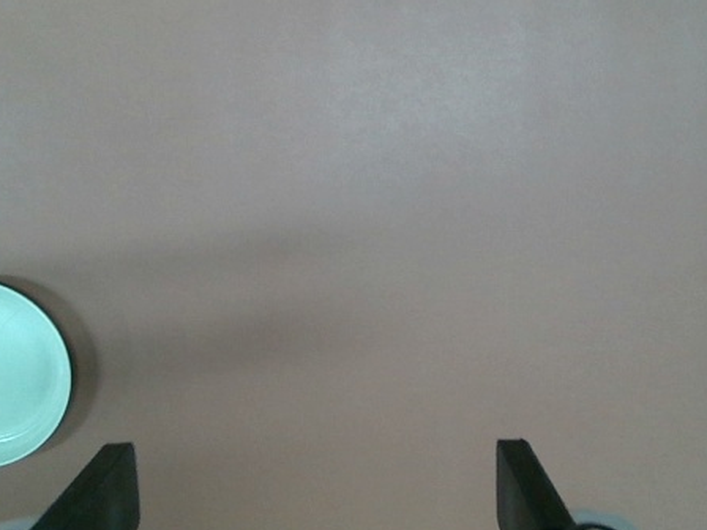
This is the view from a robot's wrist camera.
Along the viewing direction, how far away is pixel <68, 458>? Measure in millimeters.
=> 666 millimeters.
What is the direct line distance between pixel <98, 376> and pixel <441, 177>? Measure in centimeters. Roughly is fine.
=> I'd say 41 centimeters.
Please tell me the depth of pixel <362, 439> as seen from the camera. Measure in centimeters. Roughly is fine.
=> It's about 67 centimeters away.
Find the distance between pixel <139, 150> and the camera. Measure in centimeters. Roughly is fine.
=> Pixel <139, 150> sits about 60 centimeters away.
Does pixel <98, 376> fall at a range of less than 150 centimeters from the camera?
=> yes
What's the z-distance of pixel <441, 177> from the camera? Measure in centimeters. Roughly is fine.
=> It's 62 centimeters away.
